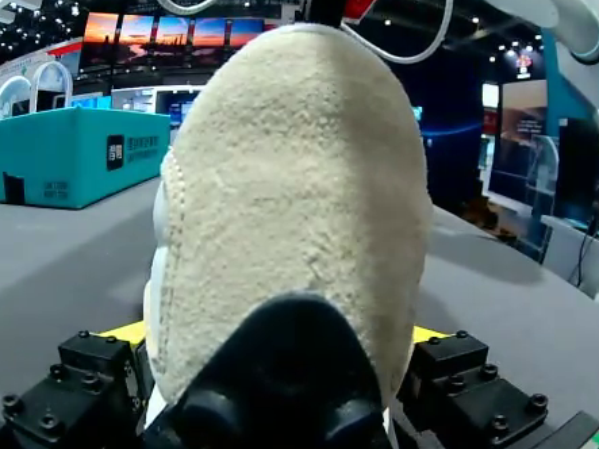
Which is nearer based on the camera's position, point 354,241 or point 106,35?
point 354,241

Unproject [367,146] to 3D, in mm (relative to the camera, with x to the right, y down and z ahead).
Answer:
(15, -17, 60)

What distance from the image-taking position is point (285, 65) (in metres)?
0.056

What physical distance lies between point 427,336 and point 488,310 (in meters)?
0.140

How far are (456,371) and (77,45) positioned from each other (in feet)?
22.491

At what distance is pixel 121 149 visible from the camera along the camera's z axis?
1.310ft

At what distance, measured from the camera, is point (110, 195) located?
0.385m

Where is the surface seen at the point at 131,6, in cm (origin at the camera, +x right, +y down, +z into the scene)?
(-323.4, -430.6, 364.5)

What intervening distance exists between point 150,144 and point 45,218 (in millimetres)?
304

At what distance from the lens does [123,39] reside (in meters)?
3.884

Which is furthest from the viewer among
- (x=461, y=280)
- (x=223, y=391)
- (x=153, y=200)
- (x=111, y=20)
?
(x=111, y=20)

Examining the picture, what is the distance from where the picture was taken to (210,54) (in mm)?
4400

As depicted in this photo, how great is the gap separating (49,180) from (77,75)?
6.137 metres

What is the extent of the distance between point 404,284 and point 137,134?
534 millimetres

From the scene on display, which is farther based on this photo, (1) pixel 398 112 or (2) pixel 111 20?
(2) pixel 111 20

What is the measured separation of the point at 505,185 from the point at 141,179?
5.271m

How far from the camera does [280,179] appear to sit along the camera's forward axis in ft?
0.185

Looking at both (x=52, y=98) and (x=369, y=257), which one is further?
(x=52, y=98)

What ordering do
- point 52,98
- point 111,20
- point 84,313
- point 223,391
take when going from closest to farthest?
point 223,391
point 84,313
point 111,20
point 52,98

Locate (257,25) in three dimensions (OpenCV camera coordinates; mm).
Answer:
(-748, -3787, 4437)

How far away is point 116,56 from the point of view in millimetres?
3952

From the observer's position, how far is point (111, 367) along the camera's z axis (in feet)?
0.193

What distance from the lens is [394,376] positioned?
0.208 ft
